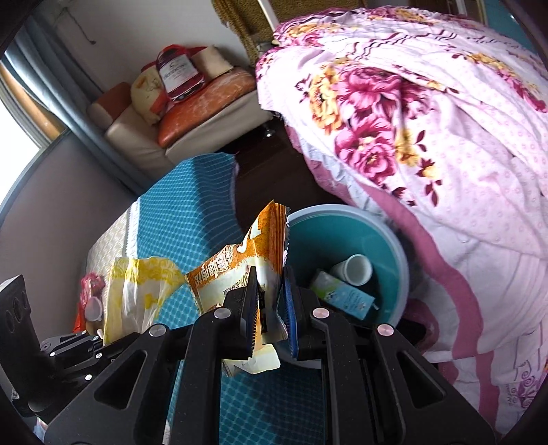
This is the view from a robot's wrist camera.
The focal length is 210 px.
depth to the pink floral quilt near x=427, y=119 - 166 millimeters.
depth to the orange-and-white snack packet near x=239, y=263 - 135 millimeters.
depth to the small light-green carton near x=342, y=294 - 356 millimeters.
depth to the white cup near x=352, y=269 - 365 millimeters.
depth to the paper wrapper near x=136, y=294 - 142 millimeters.
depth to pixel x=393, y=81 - 209 millimeters.
